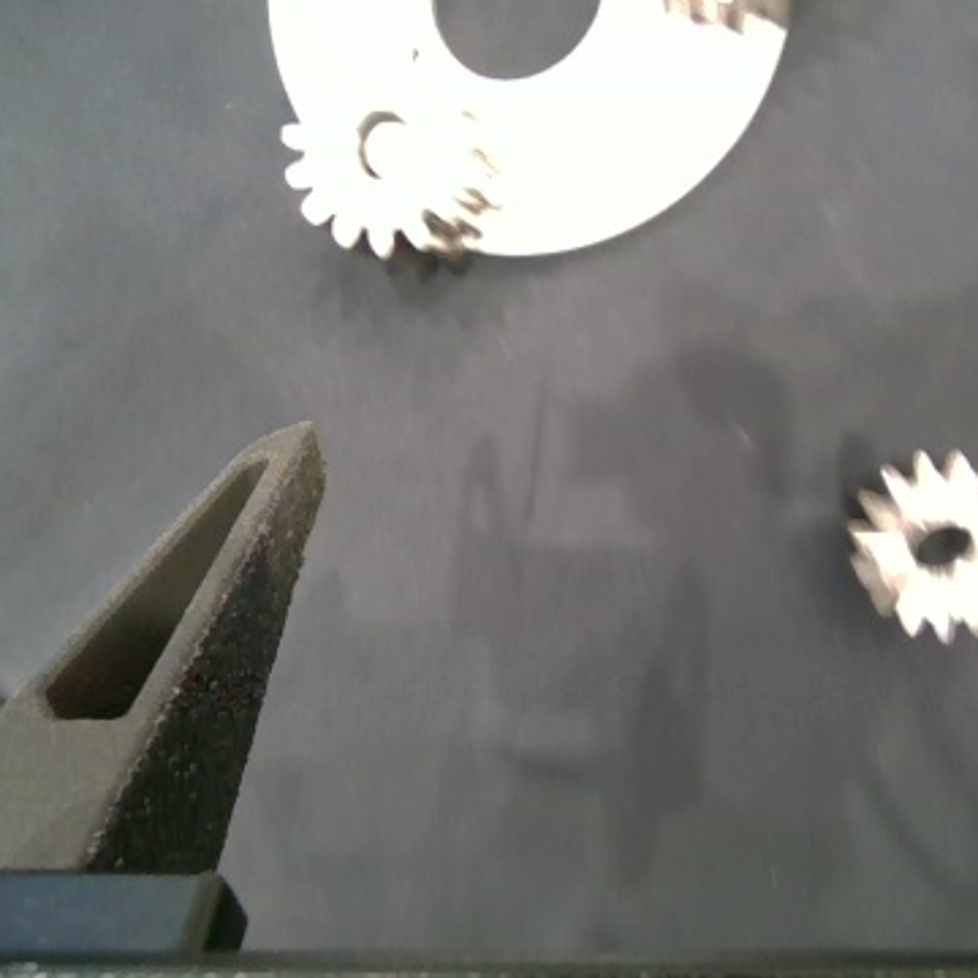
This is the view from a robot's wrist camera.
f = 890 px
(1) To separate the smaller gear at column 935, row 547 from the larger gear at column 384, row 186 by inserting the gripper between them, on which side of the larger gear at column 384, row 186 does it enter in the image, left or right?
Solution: right
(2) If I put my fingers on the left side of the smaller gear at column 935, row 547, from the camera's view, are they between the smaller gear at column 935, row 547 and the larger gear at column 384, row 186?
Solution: yes
